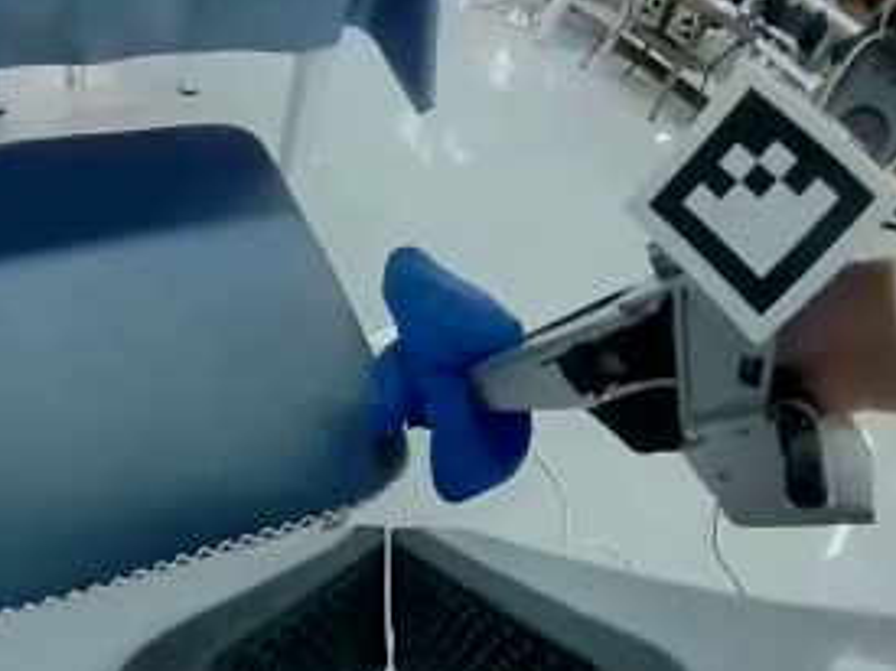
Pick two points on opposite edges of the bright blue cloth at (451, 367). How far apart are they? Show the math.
Real size ≈ 12.4 cm
Opposite edges: (451, 271), (451, 503)
Apparent size = 503 - 271 = 232 px
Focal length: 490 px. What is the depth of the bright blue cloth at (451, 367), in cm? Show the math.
Distance from the camera = focal length × real size / apparent size = 490 × 12.4 / 232 = 26.2 cm
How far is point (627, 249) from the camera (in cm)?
134.4
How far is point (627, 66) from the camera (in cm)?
277.3
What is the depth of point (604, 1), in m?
2.974
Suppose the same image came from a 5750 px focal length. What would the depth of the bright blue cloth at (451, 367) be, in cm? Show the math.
Distance from the camera = focal length × real size / apparent size = 5750 × 12.4 / 232 = 307.3 cm
